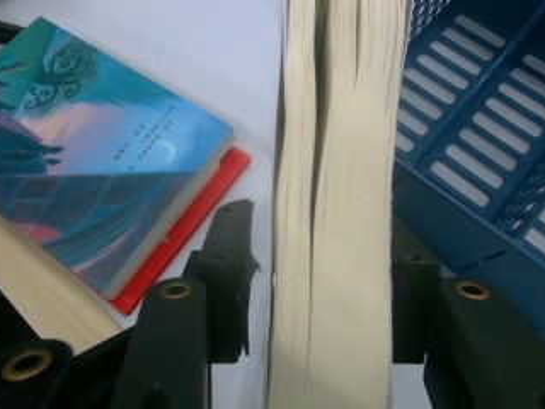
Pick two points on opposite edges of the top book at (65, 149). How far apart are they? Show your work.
Real span: about 16.5 cm
Endpoints: (10, 220), (130, 68)
Span in the image = sqrt((130 - 10)^2 + (220 - 68)^2) = 194 px
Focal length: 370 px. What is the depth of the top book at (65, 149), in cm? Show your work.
Distance from the camera = focal length * real span / span in the image = 370 * 16.5 / 194 = 31.5 cm
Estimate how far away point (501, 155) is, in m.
0.34
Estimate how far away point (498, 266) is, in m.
0.26
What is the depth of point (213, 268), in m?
0.07
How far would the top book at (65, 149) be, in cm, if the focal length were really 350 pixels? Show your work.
Distance from the camera = focal length * real span / span in the image = 350 * 16.5 / 194 = 29.8 cm
